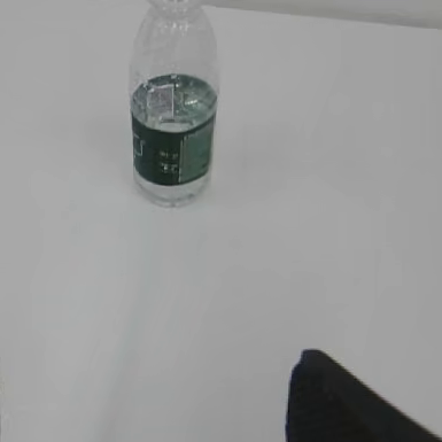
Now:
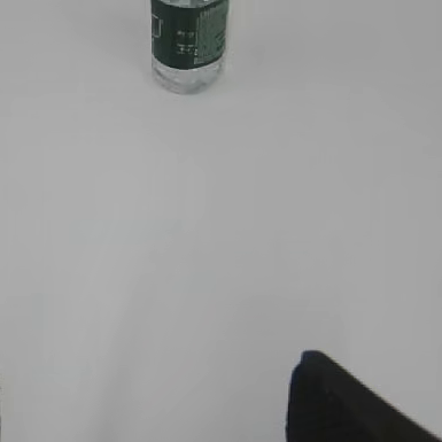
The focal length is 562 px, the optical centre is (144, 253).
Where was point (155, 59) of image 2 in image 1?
[138, 175]
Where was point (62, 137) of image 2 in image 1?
[39, 258]
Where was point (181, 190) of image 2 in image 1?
[168, 319]
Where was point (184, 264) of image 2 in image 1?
[172, 410]
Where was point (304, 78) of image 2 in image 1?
[294, 190]
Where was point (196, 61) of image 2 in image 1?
[181, 179]
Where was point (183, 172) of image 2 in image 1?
[169, 298]
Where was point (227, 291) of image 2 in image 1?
out of view
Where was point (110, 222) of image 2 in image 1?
[91, 358]
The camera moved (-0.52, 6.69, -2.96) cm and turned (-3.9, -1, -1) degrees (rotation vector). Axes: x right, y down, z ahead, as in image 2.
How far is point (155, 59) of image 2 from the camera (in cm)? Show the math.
Match in image 1: (138, 175)
Lens distortion: small
Without the rotation = (138, 175) rotated by (3.9, 1, 1) degrees = (150, 136)
Shift in y = 136 - 59 = 77 px
Pixels from centre = 136 - 253 = -117 px
Depth = (focal length × move down - pixels from centre × move ahead) / shift = (562 × 6.69 - (-117) × (-2.96)) / 77 = (3759.78 - 346.32) / 77 = 3413.46 / 77 = 44.3 cm
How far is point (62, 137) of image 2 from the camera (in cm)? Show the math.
Match in image 1: (39, 258)
Lens distortion: small
Without the rotation = (39, 258) rotated by (3.9, 1, 1) degrees = (49, 218)
Shift in y = 218 - 137 = 81 px
Pixels from centre = 218 - 253 = -35 px
Depth = (focal length × move down - pixels from centre × move ahead) / shift = (562 × 6.69 - (-35) × (-2.96)) / 81 = (3759.78 - 103.6) / 81 = 3656.18 / 81 = 45.1 cm
